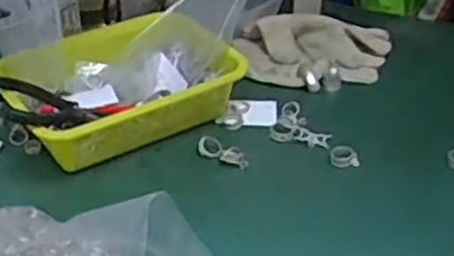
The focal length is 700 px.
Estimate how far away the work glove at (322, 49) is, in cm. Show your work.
Endpoints: (233, 46), (392, 46)
Physical size: about 20.9 cm
Apparent size = 392 - 233 = 159 px
Depth = focal length * physical size / apparent size = 700 * 20.9 / 159 = 92.0 cm
